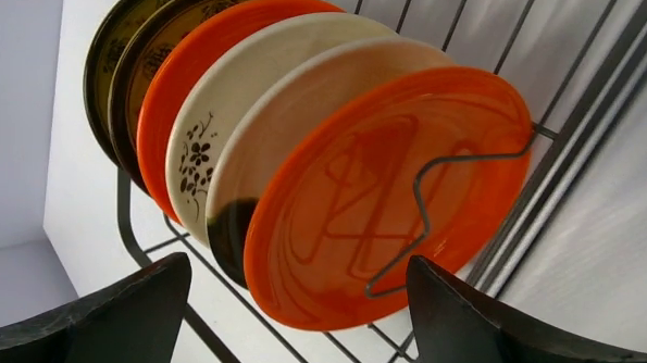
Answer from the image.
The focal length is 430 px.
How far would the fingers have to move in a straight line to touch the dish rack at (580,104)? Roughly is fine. 0.16 m.
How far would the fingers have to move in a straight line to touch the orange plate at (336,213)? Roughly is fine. 0.04 m.
